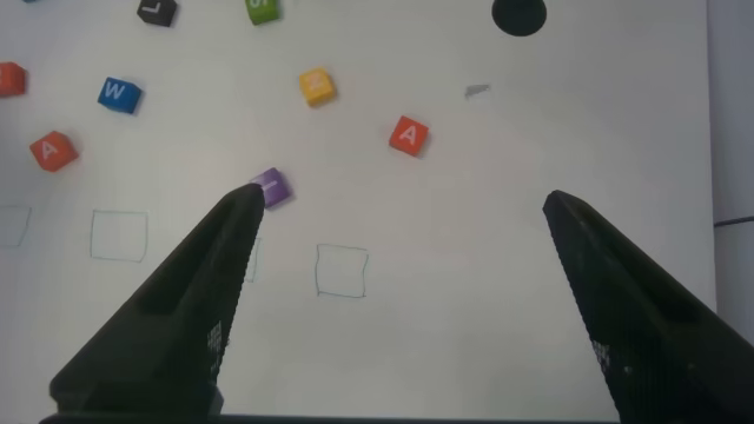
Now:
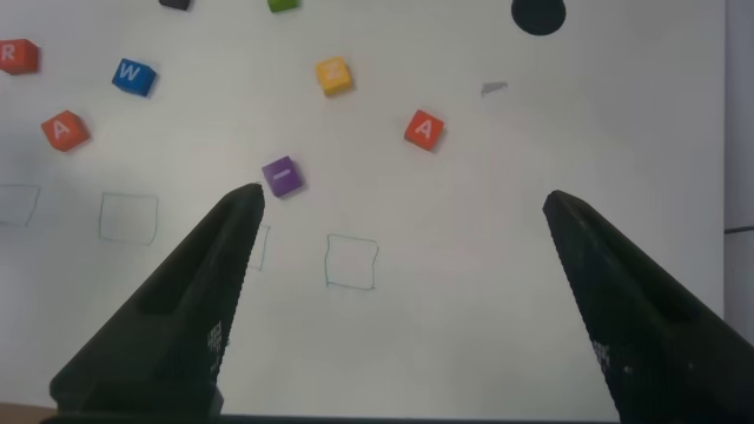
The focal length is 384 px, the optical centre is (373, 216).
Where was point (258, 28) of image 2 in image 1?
[241, 41]
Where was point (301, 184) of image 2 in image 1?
[288, 194]
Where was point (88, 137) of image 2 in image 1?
[76, 156]
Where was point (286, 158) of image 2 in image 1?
[273, 169]
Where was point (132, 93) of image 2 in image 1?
[118, 111]
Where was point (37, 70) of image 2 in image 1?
[24, 92]
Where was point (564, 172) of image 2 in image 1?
[551, 172]
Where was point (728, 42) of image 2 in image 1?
[710, 36]
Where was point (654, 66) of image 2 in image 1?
[637, 62]
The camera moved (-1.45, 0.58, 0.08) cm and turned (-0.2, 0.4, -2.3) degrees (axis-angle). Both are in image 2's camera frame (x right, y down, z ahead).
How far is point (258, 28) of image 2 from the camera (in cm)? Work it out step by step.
In image 1: (241, 41)
Lens distortion: small
With the camera's turn undone = (241, 41) rotated by (0.2, -0.4, 2.3) degrees = (245, 34)
Parallax in x = 245 - 258 = -13 px
Pixels from centre = 245 - 373 = -128 px
Depth = (focal length * move right - pixels from centre * move ahead) / parallax = (384 * (-1.45) - (-128) * 0.08) / (-13) = (-556.8 - (-10.24)) / (-13) = -546.56 / (-13) = 42.0 cm
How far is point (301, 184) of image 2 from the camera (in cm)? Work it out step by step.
In image 1: (288, 194)
Lens distortion: small
With the camera's turn undone = (288, 194) rotated by (0.2, -0.4, 2.3) degrees = (286, 189)
Parallax in x = 286 - 301 = -15 px
Pixels from centre = 286 - 373 = -87 px
Depth = (focal length * move right - pixels from centre * move ahead) / parallax = (384 * (-1.45) - (-87) * 0.08) / (-15) = (-556.8 - (-6.96)) / (-15) = -549.84 / (-15) = 36.7 cm
